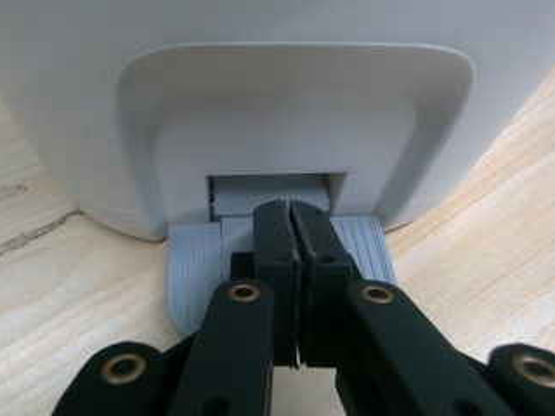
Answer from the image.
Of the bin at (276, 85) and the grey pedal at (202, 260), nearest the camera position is the bin.
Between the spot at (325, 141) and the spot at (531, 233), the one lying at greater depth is the spot at (531, 233).
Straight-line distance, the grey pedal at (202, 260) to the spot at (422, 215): 8.8 centimeters.
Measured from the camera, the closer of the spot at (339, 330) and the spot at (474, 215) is the spot at (339, 330).
